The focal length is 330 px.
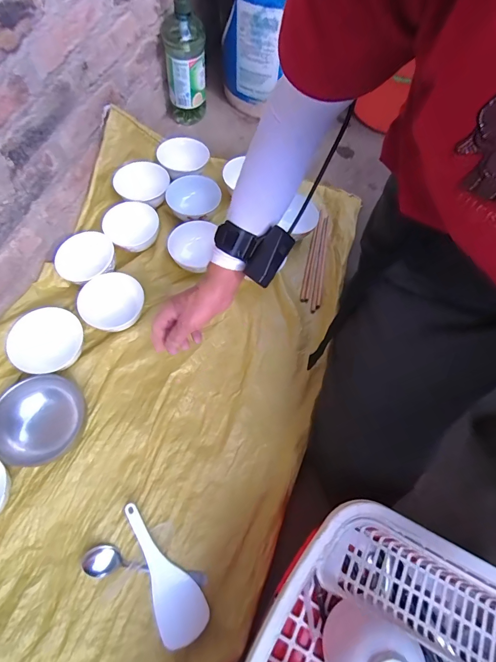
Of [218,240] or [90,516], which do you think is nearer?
[218,240]

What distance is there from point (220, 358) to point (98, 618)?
0.407 meters

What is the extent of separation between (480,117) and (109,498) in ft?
1.900

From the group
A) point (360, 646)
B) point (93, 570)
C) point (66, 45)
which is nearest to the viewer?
point (360, 646)

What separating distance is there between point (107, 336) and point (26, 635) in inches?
16.84

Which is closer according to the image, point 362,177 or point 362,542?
point 362,542

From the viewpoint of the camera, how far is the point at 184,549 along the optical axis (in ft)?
1.505

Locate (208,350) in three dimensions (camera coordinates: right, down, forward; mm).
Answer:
(-73, 37, 600)

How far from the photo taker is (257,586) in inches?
16.93

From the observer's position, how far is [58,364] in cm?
53.9

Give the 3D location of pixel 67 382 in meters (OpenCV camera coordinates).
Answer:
(-0.293, 0.085, 0.520)

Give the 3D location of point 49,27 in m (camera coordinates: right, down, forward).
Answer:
(-0.295, -0.447, 0.496)

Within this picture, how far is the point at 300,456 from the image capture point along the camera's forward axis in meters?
0.514

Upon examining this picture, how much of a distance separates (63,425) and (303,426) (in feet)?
1.254

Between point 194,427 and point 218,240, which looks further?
point 194,427

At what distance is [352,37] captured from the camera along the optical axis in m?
0.203

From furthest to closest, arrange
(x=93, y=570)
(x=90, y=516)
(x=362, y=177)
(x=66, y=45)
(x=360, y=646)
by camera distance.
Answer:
(x=362, y=177), (x=66, y=45), (x=90, y=516), (x=93, y=570), (x=360, y=646)

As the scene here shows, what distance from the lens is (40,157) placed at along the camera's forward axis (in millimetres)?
546

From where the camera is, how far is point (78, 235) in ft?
2.035

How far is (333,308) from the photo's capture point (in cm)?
64.4

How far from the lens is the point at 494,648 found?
348 millimetres

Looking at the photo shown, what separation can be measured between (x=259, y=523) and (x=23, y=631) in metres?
0.329

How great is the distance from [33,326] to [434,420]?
0.624m
